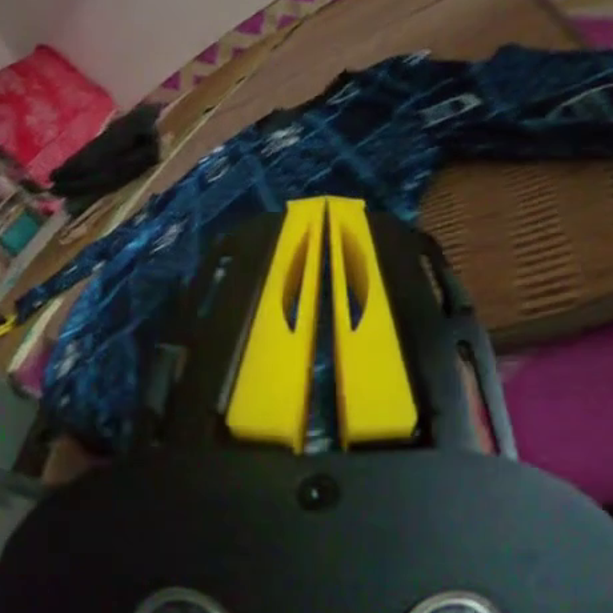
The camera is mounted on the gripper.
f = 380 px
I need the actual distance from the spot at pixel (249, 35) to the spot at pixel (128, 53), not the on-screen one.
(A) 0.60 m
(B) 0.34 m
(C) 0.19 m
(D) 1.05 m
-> D
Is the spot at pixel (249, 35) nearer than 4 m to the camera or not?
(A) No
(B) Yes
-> B
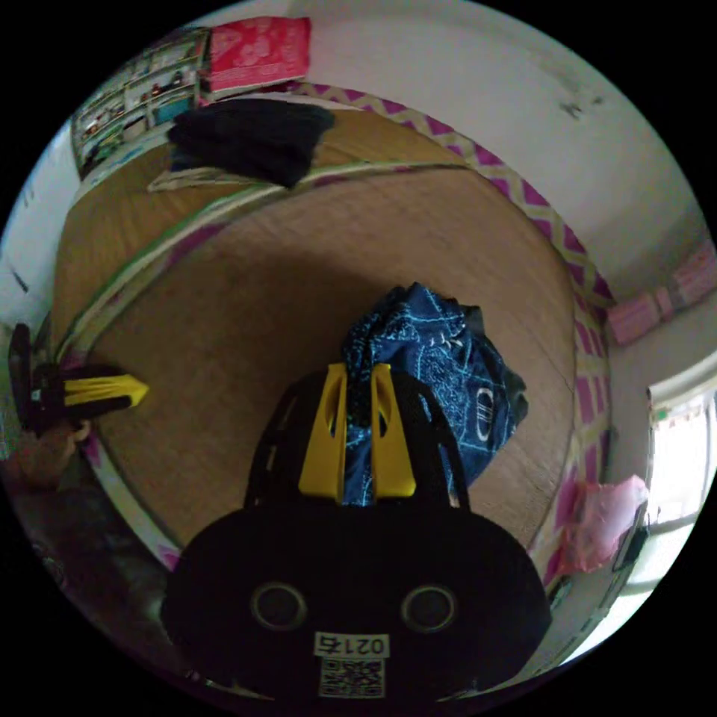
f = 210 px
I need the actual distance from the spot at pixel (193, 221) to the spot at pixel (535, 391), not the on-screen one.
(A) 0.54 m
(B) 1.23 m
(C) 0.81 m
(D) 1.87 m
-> C
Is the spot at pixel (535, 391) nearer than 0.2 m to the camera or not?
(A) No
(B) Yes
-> A
